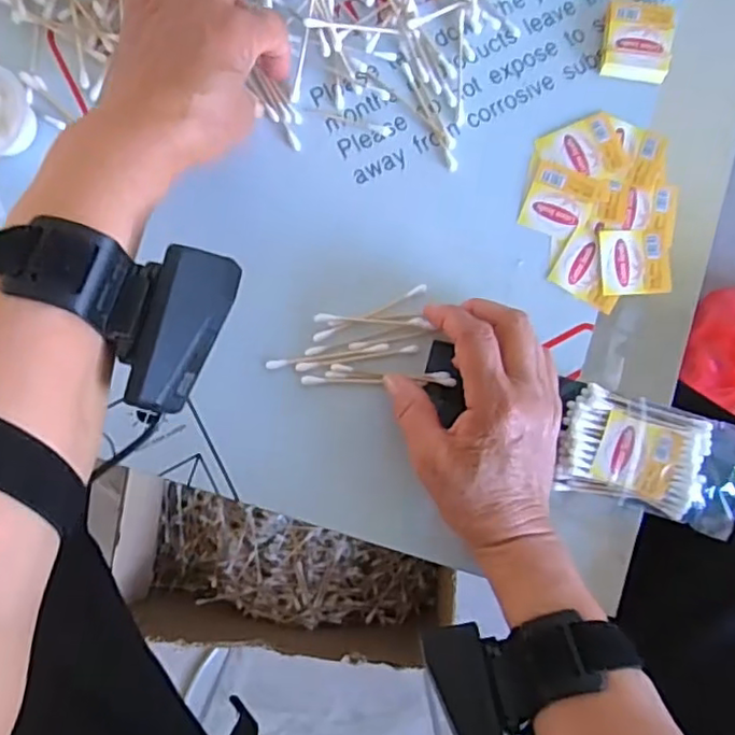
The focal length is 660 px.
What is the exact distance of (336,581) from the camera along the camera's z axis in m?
0.756

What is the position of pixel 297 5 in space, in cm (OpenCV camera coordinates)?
(-4.3, -22.2, 38.8)

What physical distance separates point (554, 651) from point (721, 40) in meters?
0.392

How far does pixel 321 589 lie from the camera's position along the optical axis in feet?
2.467

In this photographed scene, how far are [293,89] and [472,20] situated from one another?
0.392ft

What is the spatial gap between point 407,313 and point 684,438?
0.174 m

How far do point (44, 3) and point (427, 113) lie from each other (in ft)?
0.788

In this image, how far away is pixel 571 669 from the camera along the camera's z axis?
0.305 meters

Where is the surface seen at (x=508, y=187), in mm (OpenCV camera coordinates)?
(87, -111, 396)

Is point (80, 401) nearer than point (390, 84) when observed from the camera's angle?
Yes

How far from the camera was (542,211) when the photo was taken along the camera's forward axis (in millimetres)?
394

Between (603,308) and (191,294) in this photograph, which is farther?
(603,308)

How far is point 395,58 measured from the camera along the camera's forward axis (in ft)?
1.291

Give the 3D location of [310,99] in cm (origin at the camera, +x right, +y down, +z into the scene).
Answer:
(-3.5, -16.5, 39.2)

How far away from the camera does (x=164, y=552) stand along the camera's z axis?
80.6 centimetres

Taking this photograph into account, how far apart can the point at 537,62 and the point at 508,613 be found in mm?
322

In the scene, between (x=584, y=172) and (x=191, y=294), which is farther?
(x=584, y=172)

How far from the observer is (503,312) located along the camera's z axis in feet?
1.169

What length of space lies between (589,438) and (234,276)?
0.220 m

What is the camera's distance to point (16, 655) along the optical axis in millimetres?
236

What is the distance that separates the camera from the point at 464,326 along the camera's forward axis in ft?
1.147

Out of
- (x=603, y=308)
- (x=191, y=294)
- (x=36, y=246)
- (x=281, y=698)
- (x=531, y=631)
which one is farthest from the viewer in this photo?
(x=281, y=698)

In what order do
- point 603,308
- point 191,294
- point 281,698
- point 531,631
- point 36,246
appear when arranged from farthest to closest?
point 281,698 → point 603,308 → point 531,631 → point 191,294 → point 36,246
